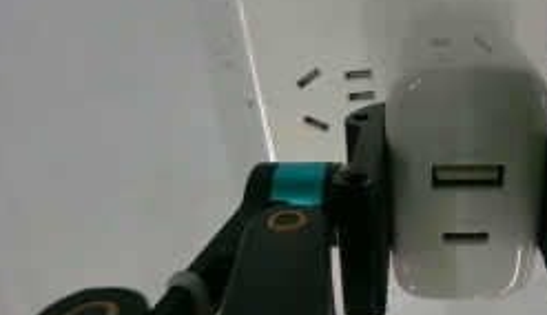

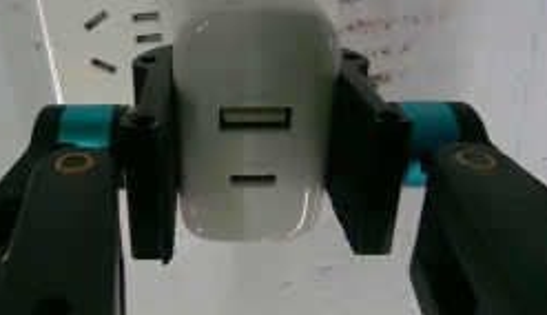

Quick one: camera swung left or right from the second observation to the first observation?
left
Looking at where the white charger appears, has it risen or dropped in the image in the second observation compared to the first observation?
risen
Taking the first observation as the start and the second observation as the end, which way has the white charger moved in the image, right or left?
left
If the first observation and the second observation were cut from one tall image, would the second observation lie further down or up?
down
